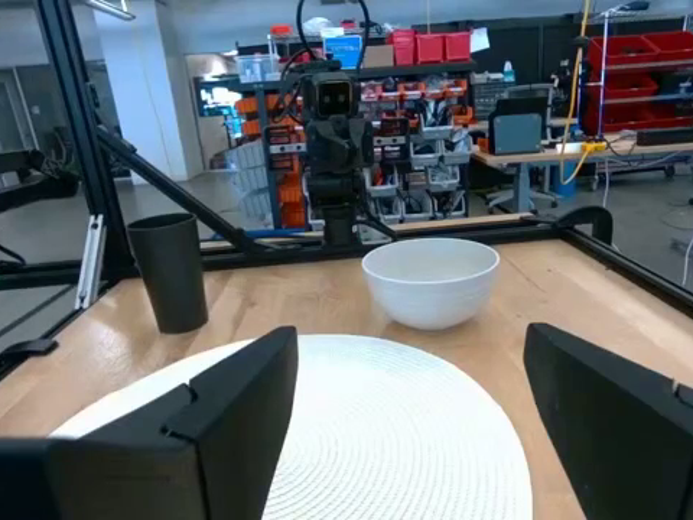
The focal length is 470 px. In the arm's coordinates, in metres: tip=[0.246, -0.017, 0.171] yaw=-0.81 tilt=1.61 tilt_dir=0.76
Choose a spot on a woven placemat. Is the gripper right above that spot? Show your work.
Woven placemat: pixel (402, 449)
Going straight down, the gripper lands: below the picture
Offset right in the picture ≈ 0.002 m
Offset up in the picture ≈ 0.178 m
Picture right, in the arm's axes = (cos(yaw), sin(yaw)) = (cos(-0.81), sin(-0.81)) = (0.689, -0.724)
Picture up, in the arm's axes = (-sin(yaw), cos(yaw)) = (0.724, 0.689)
Move = offset right × picture right + offset up × picture up = 0.002 × (0.689, -0.724) + 0.178 × (0.724, 0.689) = (0.130, 0.121) m
Target = tip + move = (0.246, -0.017) + (0.130, 0.121) = (0.376, 0.104) m
Distance to move = √(0.130² + 0.121²) = 0.178 m
Lined up (within 0.02 m)? 0.178 ≥ 0.02, so no
